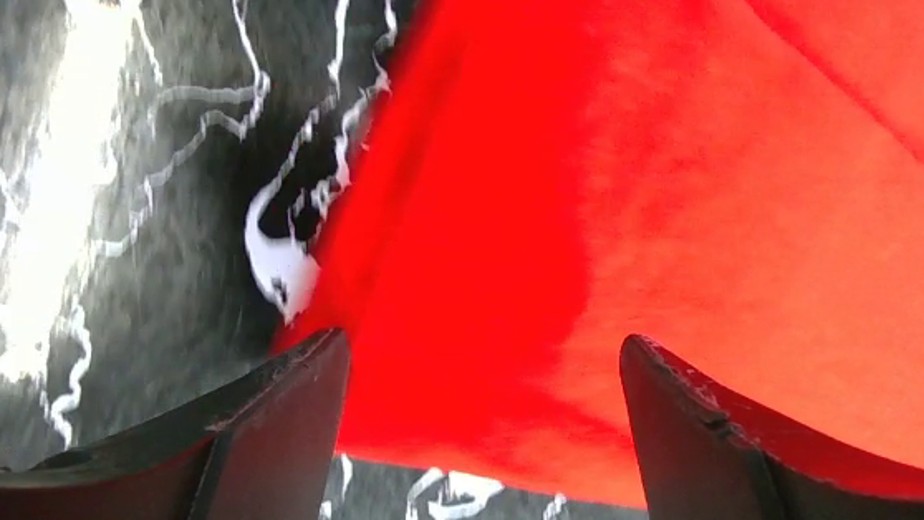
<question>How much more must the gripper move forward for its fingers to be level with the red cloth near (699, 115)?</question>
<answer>Estimated 5.0 centimetres.</answer>
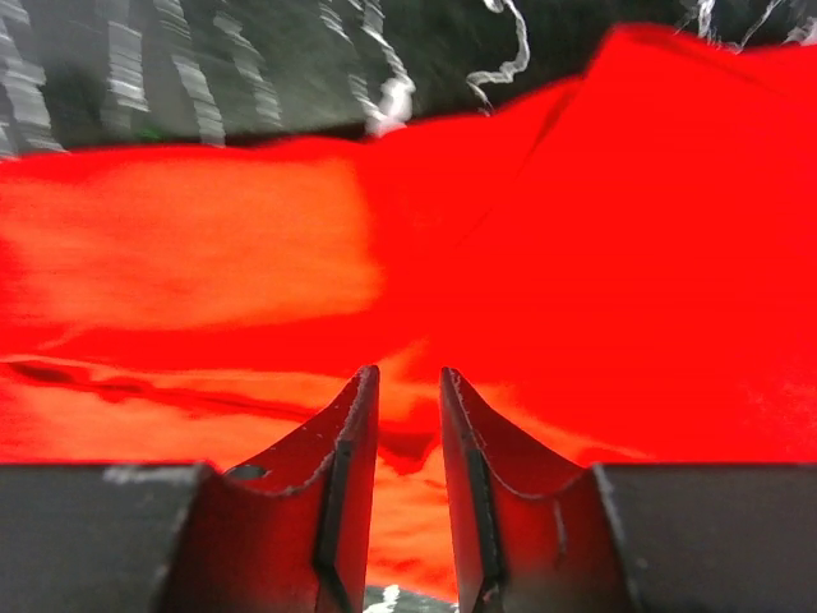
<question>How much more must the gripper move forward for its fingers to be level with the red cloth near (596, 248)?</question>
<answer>Estimated 2.9 centimetres.</answer>
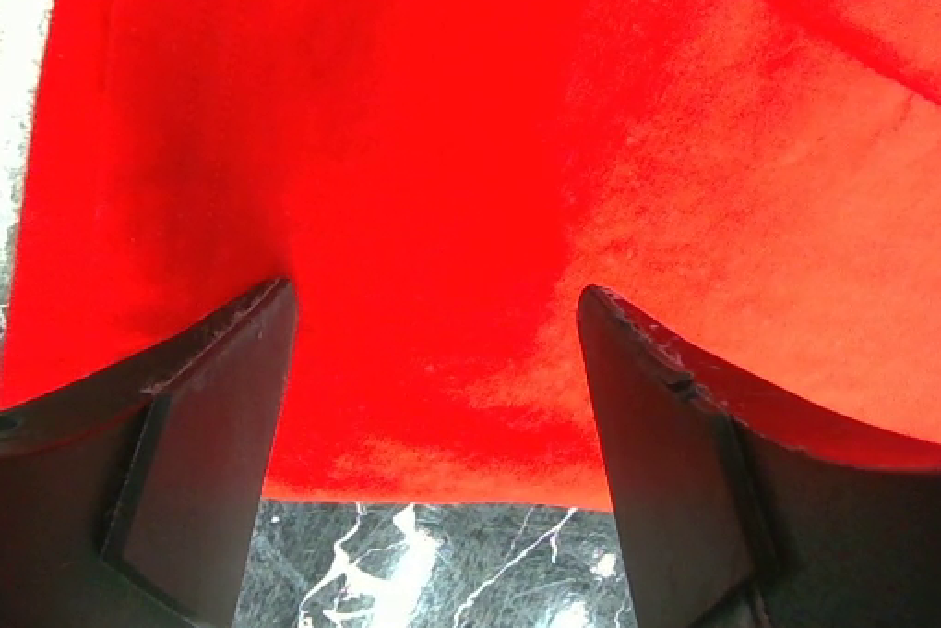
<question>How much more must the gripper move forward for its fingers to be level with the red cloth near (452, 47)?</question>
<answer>Estimated 3.5 centimetres.</answer>
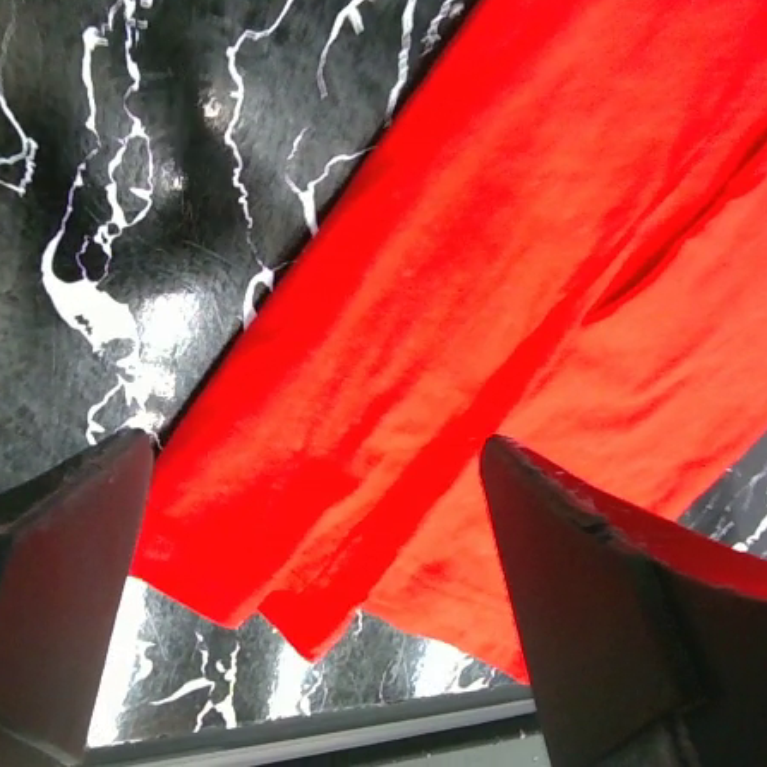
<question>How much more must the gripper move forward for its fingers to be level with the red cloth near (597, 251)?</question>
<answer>Estimated 9.2 centimetres.</answer>
